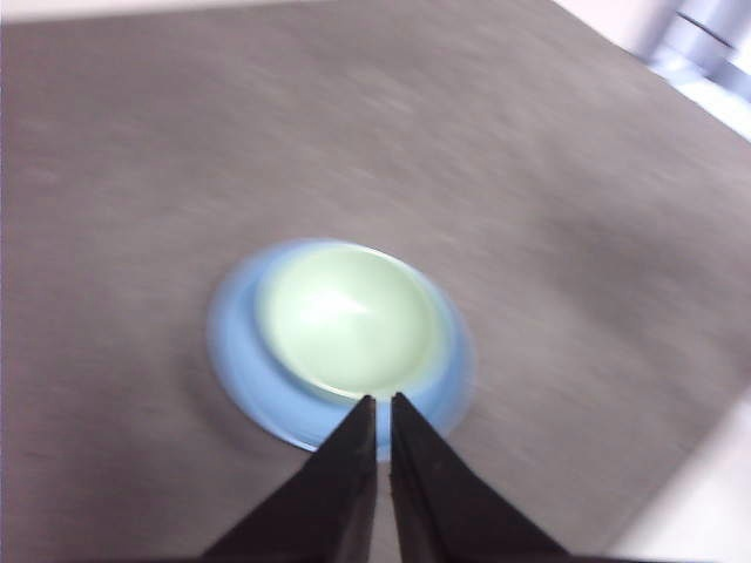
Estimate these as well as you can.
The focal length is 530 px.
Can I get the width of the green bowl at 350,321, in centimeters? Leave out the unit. 13.7
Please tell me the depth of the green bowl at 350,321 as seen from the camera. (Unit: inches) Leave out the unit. 18.1
